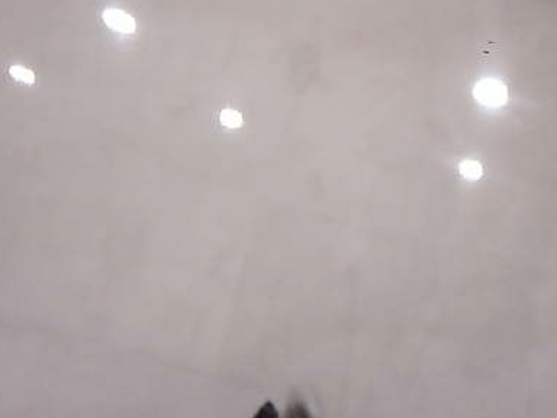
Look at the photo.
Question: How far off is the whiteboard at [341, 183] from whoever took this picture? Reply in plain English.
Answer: 39.5 cm.

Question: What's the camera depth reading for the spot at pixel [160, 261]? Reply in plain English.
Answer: Somewhere near 41.1 cm.

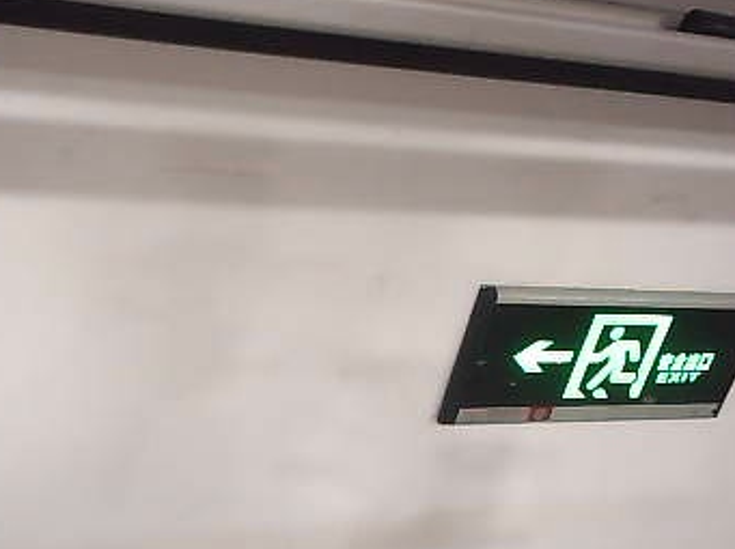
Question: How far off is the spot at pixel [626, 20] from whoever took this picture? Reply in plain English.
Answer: 47.8 cm.

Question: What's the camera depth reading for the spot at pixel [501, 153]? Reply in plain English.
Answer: Somewhere near 89.5 cm.

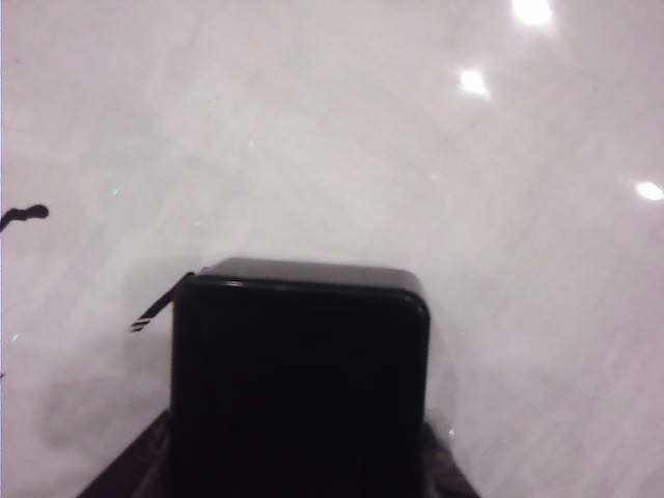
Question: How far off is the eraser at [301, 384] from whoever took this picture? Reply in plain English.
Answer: 9.5 cm.

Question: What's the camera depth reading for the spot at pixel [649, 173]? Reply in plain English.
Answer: Somewhere near 11.0 cm.

